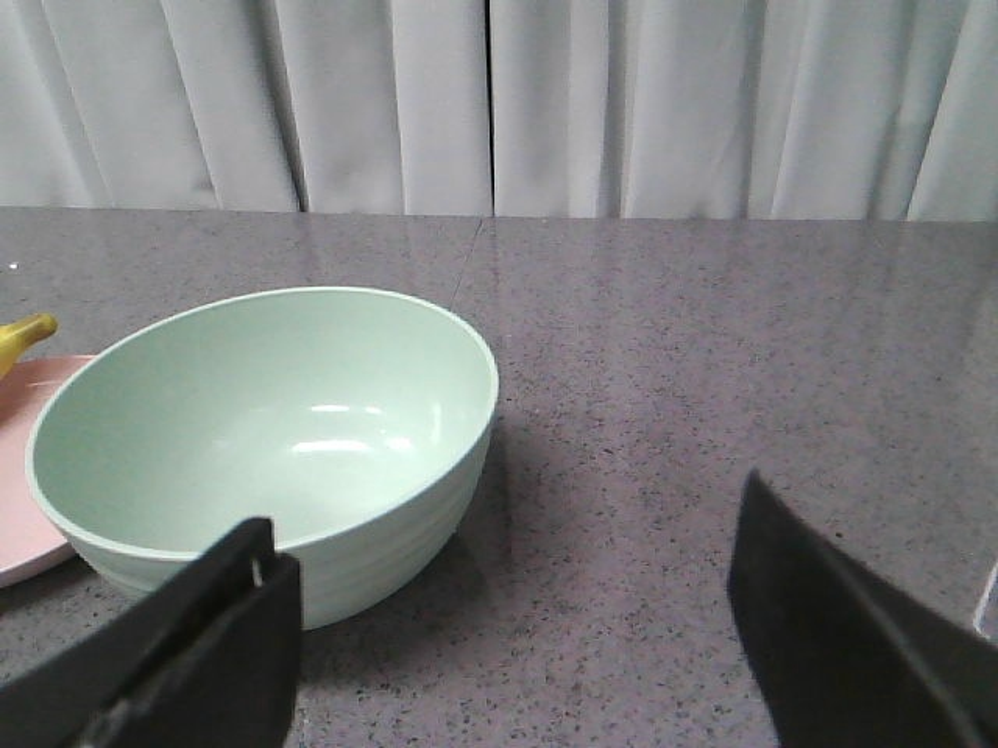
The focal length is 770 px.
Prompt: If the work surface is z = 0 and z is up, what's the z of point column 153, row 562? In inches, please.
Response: 3.7 inches

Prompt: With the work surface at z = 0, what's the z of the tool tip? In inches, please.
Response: 7.8 inches

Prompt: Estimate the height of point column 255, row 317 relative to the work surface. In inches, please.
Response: 3.4 inches

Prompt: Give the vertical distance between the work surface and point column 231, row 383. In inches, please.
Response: 2.2 inches

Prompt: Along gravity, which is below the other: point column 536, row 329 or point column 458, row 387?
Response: Point column 536, row 329

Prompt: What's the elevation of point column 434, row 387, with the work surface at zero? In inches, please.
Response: 2.2 inches

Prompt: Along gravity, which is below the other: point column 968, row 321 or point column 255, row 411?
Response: Point column 968, row 321

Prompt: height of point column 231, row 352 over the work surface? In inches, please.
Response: 2.8 inches

